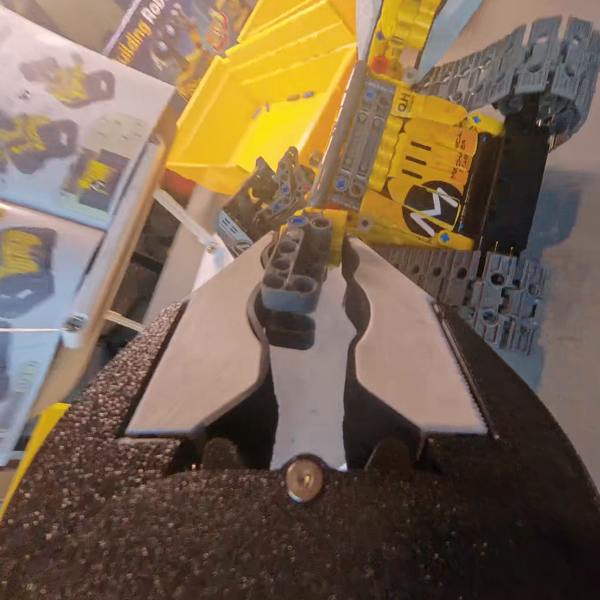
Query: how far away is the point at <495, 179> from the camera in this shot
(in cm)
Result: 14.9 centimetres
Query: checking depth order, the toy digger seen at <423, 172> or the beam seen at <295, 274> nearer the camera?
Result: the beam
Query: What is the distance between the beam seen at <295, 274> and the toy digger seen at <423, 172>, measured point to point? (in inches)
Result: 4.0 inches
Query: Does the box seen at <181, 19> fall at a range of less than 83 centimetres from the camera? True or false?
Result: true
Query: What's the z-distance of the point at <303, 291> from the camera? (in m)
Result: 0.097 metres
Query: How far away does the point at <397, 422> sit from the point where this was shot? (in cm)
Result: 6.8 centimetres
